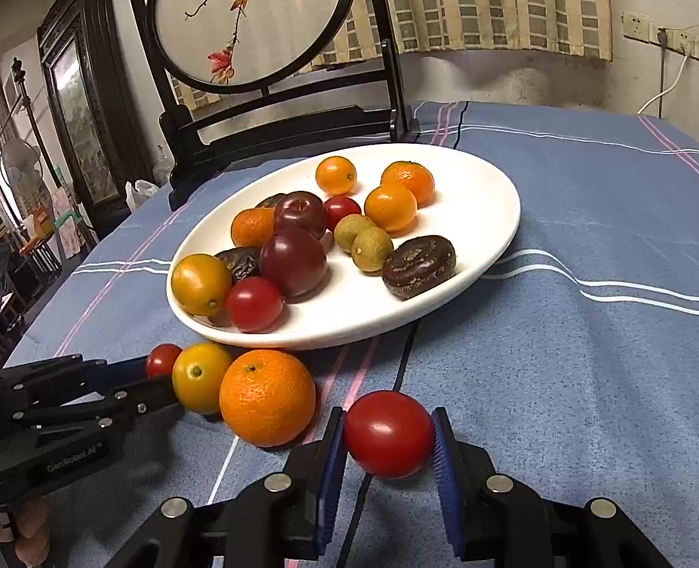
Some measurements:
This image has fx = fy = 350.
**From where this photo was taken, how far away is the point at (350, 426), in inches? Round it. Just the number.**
4

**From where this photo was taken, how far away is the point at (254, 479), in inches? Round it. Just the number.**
5

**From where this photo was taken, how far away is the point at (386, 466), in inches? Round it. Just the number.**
4

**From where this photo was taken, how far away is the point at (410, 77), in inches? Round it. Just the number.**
37

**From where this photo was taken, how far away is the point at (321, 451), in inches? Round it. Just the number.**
4

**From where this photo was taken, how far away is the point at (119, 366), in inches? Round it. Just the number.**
7

